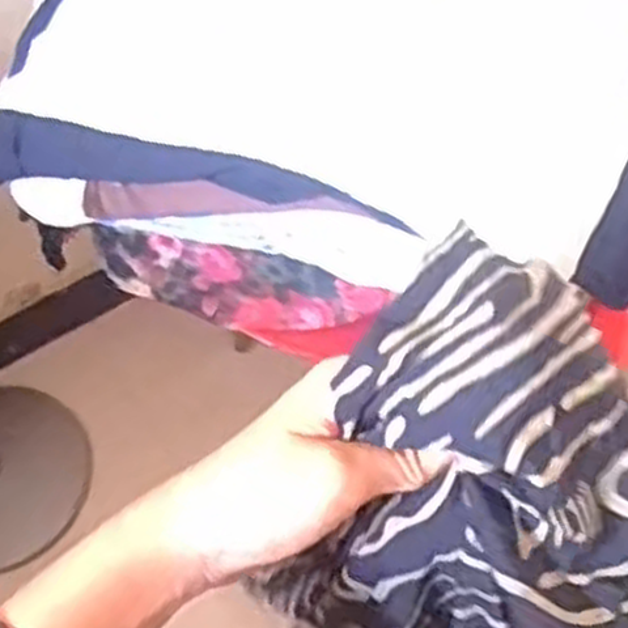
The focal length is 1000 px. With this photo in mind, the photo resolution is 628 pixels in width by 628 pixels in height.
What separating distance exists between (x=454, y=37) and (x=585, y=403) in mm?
522

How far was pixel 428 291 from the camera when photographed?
375 mm

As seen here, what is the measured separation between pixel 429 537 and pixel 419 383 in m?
0.067

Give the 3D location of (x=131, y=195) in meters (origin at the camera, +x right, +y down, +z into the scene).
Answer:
(-0.140, -0.092, 0.776)

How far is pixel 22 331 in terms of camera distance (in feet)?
5.140

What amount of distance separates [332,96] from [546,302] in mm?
490

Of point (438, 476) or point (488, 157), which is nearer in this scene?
point (438, 476)

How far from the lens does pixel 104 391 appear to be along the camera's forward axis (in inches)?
65.70

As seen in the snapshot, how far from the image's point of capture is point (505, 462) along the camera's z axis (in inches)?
13.71

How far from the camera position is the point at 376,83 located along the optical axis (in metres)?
0.812

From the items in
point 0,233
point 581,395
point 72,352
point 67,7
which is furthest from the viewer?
point 72,352

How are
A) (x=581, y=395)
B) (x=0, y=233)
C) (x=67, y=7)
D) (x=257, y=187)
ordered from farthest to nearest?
(x=0, y=233) > (x=67, y=7) > (x=257, y=187) > (x=581, y=395)

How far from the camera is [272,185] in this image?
72.6 centimetres

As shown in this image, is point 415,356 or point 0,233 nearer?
point 415,356

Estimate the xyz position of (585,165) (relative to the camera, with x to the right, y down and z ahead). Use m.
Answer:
(0.203, -0.111, 0.734)

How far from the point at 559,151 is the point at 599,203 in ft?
0.193

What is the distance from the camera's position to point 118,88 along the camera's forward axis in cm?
80.7

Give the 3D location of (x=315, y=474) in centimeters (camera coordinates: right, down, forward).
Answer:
(0.1, 5.8, 37.0)

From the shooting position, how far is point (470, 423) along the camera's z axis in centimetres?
34.9

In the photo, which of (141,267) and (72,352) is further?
(72,352)

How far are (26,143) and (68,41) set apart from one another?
97 millimetres

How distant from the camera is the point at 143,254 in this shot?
872 mm

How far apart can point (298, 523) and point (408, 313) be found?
87mm
